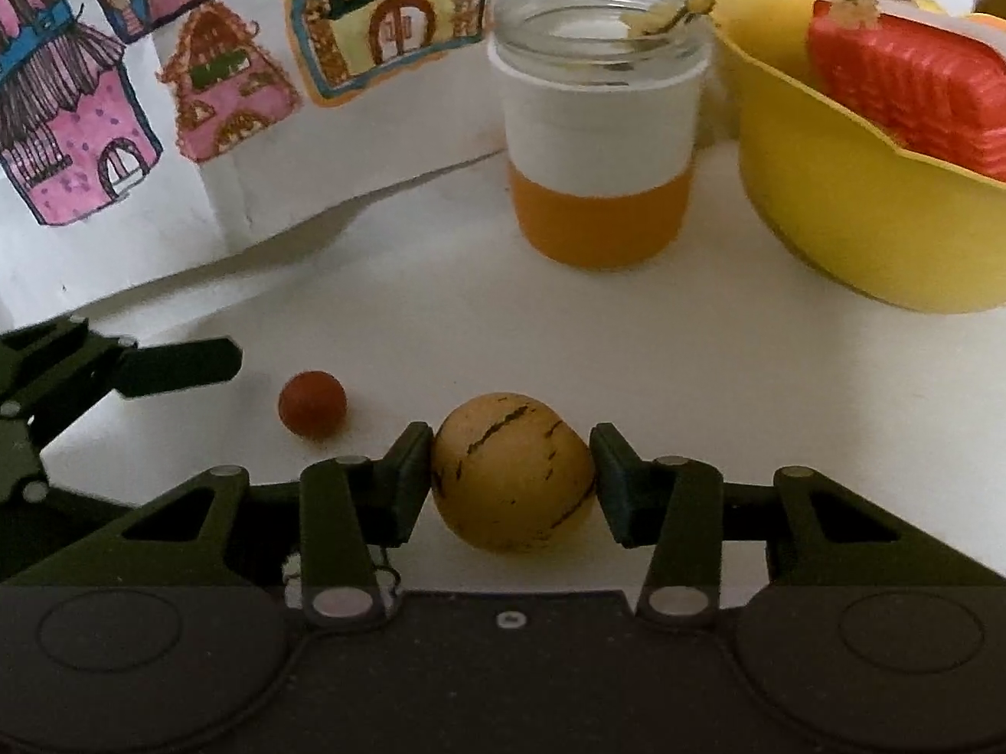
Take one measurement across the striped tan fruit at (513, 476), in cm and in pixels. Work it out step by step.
Actual size ~ 3.9 cm
Opposite edges: (513, 393), (513, 551)
Size in the image = 551 - 393 = 158 px
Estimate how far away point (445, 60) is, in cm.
21.9
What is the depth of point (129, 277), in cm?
20.8
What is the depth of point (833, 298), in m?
0.222
